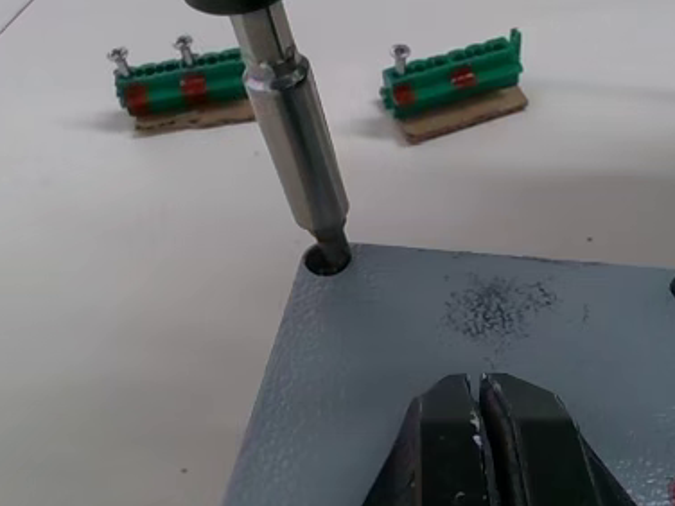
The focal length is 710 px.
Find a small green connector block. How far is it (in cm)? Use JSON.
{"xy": [453, 76], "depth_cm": 22.9}
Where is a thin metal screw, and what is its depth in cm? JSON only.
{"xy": [117, 56], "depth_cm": 23.1}
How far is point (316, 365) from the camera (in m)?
0.109
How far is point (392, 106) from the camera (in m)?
0.235
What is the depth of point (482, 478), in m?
0.076
